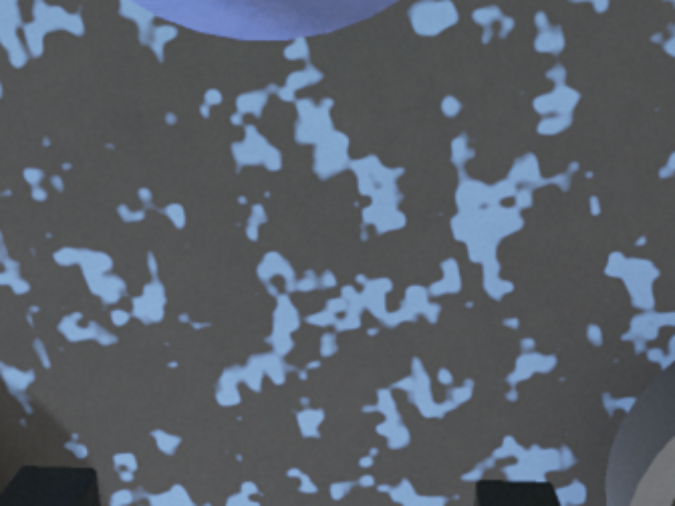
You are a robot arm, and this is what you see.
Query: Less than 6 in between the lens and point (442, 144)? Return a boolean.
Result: False
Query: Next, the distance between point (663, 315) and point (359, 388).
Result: Around 2.9 in.
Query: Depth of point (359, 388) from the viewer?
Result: Around 9.6 in.
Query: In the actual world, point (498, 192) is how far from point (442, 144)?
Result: Around 0.7 in.
